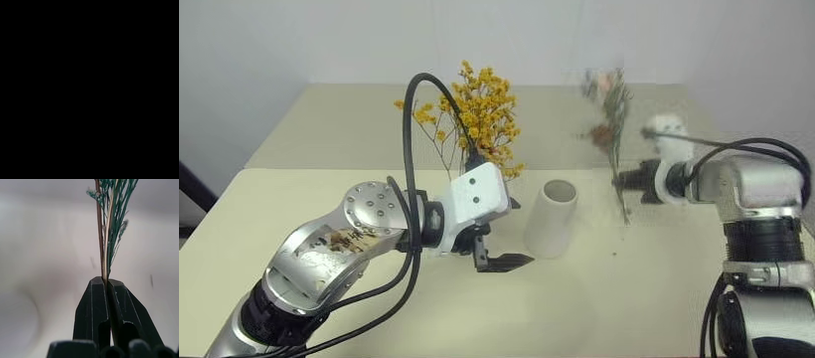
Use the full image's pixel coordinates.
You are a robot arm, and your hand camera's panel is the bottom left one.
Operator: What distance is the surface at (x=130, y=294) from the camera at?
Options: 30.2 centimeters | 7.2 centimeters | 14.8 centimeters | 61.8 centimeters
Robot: 7.2 centimeters
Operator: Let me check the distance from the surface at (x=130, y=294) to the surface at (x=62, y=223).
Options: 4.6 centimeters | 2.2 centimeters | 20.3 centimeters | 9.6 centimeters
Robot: 20.3 centimeters
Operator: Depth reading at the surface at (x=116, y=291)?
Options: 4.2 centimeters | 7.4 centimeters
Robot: 7.4 centimeters
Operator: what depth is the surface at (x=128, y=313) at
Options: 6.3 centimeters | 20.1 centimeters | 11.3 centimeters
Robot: 6.3 centimeters
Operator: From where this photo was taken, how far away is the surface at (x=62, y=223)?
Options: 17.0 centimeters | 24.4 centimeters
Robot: 24.4 centimeters
